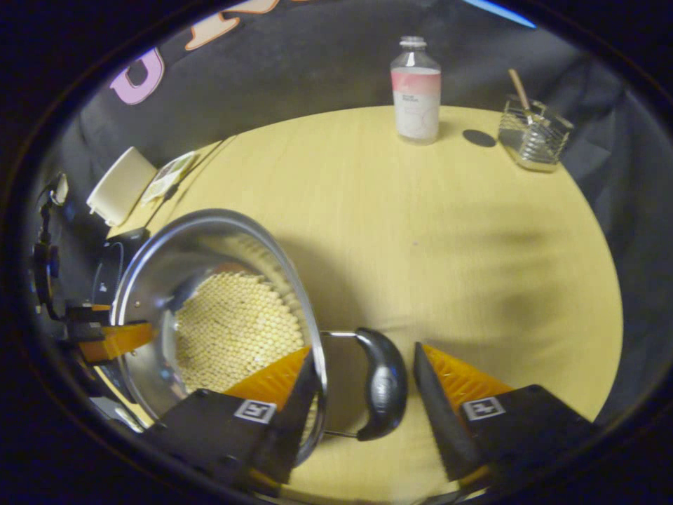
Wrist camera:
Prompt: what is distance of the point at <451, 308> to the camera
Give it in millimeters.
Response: 164

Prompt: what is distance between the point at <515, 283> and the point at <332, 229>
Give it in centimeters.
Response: 19.2

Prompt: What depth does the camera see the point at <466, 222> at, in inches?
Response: 7.8

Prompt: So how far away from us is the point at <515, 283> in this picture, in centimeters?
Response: 15.6

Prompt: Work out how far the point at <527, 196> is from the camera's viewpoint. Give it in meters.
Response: 0.193

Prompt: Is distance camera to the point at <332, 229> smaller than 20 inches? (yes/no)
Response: yes

